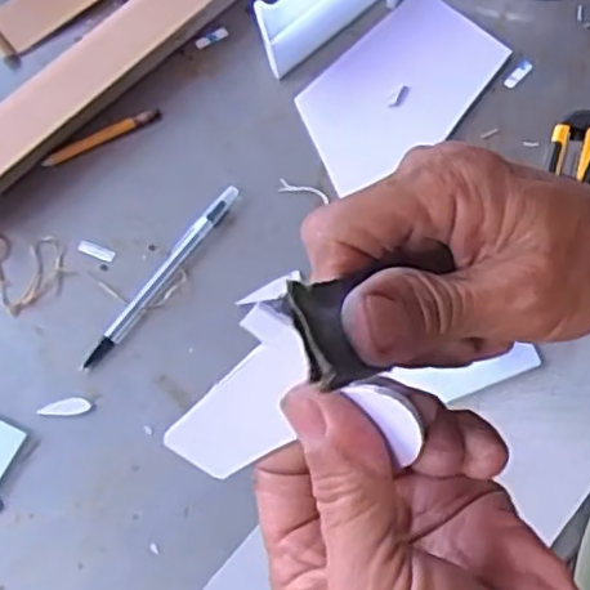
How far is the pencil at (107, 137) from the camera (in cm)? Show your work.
Edges: (41, 164), (159, 111)
Actual span parallel to the image plane ≈ 9.1 cm
Span in pixels = √((159 - 41)² + (164 - 111)²) = 129 px
Focal length ≈ 810 px
Distance from the camera = focal length × actual span / span in pixels = 810 × 9.1 / 129 = 57.1 cm
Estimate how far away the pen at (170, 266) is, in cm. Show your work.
Edges: (236, 187), (89, 369)
Actual span parallel to the image plane ≈ 15.4 cm
Span in pixels = √((236 - 89)² + (369 - 187)²) = 234 px
Distance from the camera = focal length × actual span / span in pixels = 810 × 15.4 / 234 = 53.3 cm
